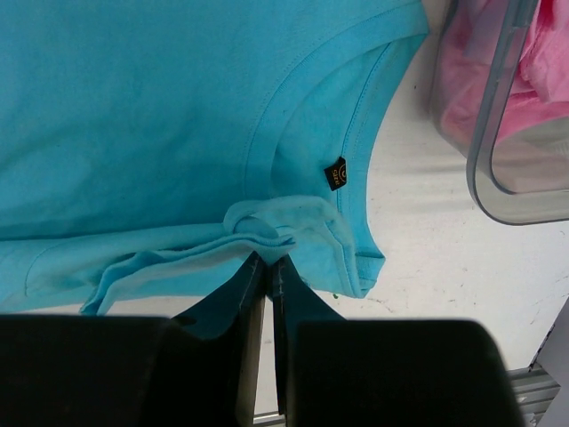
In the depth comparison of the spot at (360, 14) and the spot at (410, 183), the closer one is the spot at (360, 14).
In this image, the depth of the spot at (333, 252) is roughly 257 mm.
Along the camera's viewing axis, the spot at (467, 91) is 198 mm out.
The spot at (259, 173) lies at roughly 230 mm from the camera.
